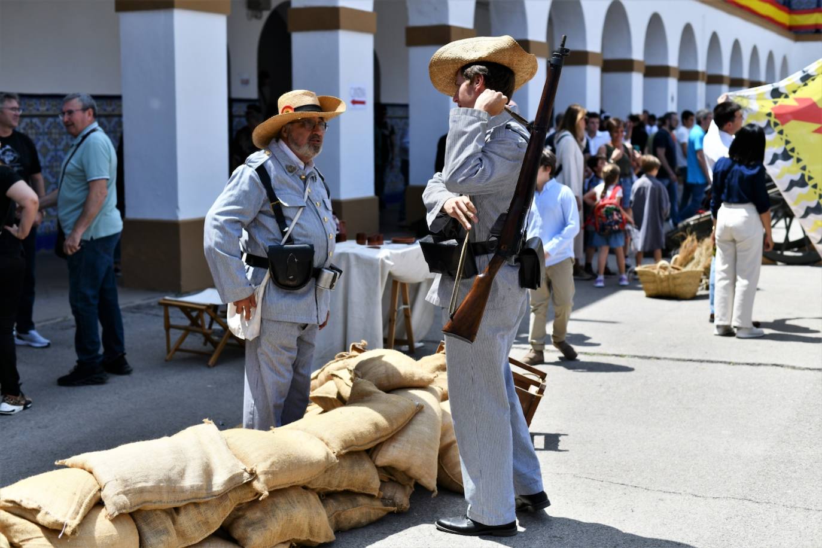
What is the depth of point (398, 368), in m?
4.88
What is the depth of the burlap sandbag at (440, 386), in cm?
528.9
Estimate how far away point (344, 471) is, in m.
4.23
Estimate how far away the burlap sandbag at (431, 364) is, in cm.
550.0
